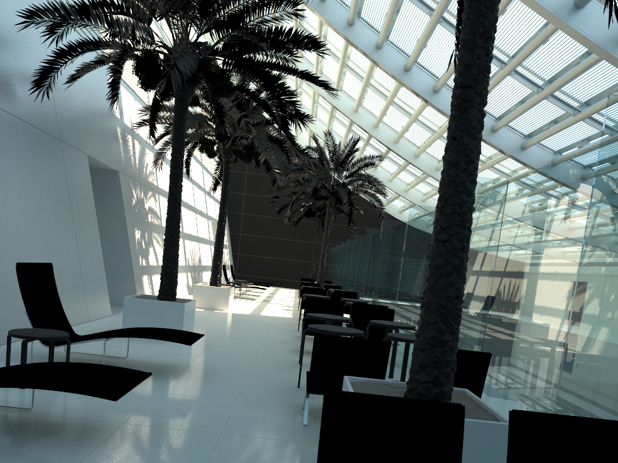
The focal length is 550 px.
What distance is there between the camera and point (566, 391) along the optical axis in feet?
10.7

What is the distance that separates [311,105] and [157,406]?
2174 cm

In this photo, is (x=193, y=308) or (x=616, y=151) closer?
(x=616, y=151)

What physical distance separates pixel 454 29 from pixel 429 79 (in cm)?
292

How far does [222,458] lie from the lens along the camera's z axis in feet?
12.4

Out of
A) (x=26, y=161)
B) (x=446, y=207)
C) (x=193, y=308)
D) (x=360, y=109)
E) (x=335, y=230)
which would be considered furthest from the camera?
(x=335, y=230)

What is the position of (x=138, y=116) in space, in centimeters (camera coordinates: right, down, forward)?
(-477, -315, 1611)

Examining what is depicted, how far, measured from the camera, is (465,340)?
6094mm

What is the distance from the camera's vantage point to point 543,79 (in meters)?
12.8

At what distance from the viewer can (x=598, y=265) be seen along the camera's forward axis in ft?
10.9

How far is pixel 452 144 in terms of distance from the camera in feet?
12.8

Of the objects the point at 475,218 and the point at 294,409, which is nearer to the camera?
the point at 294,409

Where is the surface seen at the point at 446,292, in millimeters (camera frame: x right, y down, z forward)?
(945, 418, 3749)

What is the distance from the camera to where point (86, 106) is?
11.9 meters

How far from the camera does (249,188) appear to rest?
3437cm

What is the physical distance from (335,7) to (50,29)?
8.45 metres

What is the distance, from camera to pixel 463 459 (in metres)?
3.22

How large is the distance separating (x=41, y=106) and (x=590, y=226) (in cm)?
907

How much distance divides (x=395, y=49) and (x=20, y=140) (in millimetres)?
10357

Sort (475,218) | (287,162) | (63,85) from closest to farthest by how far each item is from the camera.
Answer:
1. (475,218)
2. (63,85)
3. (287,162)

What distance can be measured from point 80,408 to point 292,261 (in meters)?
29.5

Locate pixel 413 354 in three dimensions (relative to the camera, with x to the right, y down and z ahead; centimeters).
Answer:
(75, 88, 384)

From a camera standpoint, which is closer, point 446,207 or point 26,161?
point 446,207
